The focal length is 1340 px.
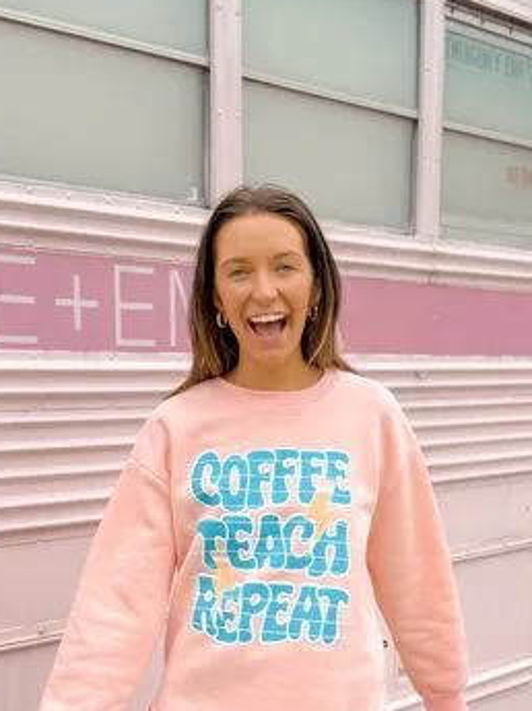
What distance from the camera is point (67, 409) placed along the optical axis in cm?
254

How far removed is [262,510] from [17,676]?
0.78m

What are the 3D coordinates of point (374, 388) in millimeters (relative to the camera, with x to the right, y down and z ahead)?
(168, 52, 2094)

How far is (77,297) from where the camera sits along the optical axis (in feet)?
8.40

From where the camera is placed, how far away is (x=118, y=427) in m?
2.64

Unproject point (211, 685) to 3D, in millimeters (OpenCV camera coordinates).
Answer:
(-80, 480, 1918)

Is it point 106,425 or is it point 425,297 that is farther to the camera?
point 425,297

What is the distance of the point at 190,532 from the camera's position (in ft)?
6.51

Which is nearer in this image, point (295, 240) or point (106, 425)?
point (295, 240)

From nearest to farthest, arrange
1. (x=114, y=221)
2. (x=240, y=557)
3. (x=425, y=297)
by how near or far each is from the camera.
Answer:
(x=240, y=557), (x=114, y=221), (x=425, y=297)

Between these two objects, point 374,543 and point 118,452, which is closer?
point 374,543

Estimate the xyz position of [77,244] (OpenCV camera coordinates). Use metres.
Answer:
(-0.35, -0.20, 2.56)

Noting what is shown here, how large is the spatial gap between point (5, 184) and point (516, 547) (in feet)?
6.08

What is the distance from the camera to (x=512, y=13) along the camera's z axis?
358cm

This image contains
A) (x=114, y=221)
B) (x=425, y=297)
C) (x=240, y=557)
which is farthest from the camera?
(x=425, y=297)

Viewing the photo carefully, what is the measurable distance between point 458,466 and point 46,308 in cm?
134

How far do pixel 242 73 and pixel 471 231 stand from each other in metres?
0.91

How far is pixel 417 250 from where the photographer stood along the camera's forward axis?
129 inches

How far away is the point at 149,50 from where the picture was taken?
2666mm

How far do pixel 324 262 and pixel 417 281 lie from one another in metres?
1.28

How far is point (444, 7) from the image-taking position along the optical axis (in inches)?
132

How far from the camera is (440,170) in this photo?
11.1ft

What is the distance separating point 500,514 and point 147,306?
1344 millimetres
